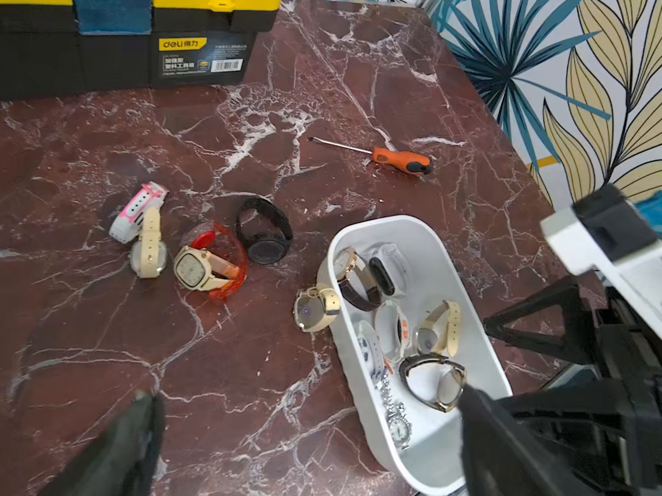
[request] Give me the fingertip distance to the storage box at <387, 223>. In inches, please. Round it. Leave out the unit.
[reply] 14
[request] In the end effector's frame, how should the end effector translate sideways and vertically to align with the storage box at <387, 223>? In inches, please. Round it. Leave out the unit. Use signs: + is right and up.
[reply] 4, -5
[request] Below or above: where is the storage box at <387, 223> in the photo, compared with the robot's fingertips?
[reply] above
